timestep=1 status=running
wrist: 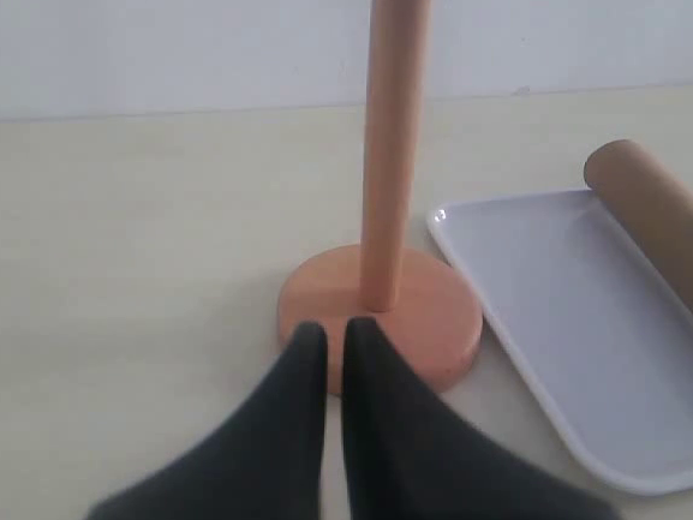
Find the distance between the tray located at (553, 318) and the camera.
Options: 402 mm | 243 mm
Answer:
402 mm
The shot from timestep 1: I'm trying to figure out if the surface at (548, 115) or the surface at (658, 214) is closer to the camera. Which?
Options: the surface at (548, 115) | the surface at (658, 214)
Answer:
the surface at (658, 214)
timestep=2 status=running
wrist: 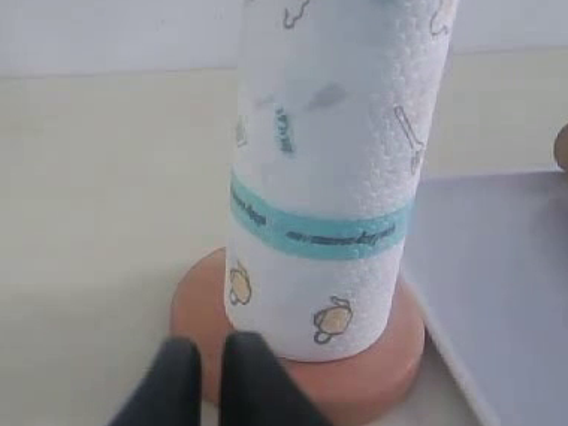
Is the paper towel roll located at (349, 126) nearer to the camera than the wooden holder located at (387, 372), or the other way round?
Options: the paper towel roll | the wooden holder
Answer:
the paper towel roll
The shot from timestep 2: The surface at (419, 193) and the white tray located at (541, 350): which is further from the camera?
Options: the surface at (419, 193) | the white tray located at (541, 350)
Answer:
the surface at (419, 193)
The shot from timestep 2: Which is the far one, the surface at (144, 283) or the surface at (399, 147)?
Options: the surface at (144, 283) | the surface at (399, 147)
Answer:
the surface at (144, 283)
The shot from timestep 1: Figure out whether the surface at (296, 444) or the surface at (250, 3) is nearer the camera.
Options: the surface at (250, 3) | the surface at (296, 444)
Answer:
the surface at (296, 444)
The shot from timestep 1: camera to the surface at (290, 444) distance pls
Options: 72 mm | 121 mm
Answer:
72 mm
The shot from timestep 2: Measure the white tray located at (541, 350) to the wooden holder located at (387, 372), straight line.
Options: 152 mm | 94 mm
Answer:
94 mm
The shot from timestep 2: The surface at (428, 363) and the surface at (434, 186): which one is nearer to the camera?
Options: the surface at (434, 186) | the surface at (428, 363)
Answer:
the surface at (428, 363)
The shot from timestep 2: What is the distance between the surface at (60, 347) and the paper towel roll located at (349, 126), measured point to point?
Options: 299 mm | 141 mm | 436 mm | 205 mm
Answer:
205 mm
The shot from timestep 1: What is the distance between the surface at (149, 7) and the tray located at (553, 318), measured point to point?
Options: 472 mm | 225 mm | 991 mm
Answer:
472 mm
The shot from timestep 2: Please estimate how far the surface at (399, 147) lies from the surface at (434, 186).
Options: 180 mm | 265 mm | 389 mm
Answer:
265 mm
